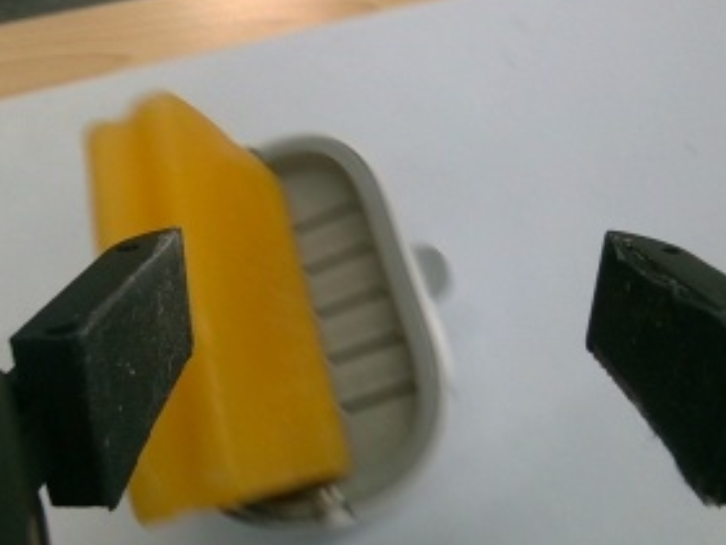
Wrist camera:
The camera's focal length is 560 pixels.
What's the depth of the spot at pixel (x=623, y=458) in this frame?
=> Its depth is about 8.9 inches.
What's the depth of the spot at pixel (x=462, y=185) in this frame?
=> Its depth is about 10.4 inches.
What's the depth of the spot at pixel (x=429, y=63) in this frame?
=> Its depth is about 11.4 inches.
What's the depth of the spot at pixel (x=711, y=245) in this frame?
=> Its depth is about 10.6 inches.
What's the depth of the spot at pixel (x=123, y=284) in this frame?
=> Its depth is about 3.3 inches.
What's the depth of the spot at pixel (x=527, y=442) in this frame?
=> Its depth is about 8.8 inches.
